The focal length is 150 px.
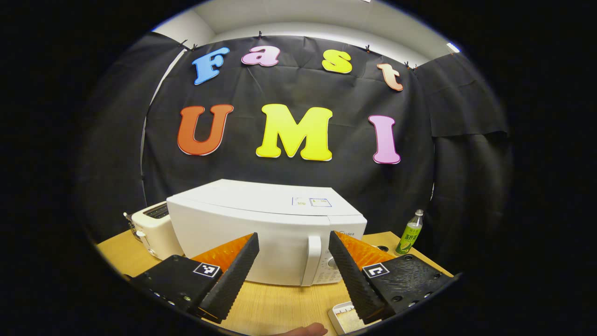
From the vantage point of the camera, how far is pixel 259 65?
1.927 feet

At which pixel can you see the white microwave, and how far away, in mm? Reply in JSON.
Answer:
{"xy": [261, 223], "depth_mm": 213}

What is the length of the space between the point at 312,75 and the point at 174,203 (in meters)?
0.790

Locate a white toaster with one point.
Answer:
(151,228)

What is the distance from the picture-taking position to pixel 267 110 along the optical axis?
1.969ft

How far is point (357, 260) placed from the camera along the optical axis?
8.6 centimetres

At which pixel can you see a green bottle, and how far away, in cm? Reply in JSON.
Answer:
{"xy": [410, 232], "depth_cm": 34.0}

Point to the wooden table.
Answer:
[280, 305]

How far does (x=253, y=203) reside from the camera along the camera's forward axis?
11.09 inches

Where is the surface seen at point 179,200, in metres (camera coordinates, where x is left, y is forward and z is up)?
(0.227, 0.218, -0.069)

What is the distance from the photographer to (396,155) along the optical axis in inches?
24.20

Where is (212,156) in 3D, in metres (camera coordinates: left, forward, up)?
(0.371, 0.587, 0.068)

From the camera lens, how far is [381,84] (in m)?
0.611

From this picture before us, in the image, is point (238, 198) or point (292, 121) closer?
point (238, 198)

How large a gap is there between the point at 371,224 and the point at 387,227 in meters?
0.122

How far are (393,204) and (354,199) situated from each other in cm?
24.7

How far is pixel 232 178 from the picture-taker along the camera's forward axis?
23.51 inches

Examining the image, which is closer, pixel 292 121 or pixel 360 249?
pixel 360 249

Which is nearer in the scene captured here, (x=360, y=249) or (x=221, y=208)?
(x=360, y=249)

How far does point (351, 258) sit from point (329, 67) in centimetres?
87.7

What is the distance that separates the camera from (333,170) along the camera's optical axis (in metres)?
0.614
